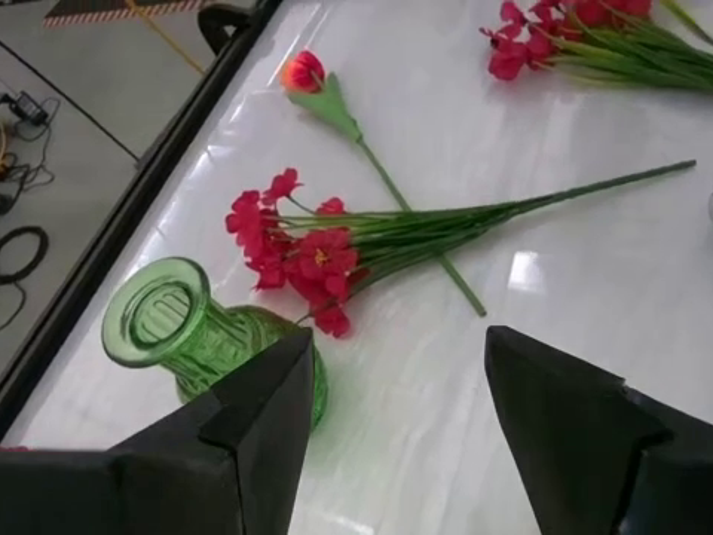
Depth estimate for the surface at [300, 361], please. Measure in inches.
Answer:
3.5
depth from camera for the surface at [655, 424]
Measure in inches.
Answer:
2.5
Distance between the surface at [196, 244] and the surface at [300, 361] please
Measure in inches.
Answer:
13.4
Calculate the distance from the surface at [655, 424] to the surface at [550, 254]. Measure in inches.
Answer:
10.0
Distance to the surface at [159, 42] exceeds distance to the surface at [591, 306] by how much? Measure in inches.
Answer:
90.2
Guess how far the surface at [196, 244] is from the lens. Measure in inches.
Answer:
15.9
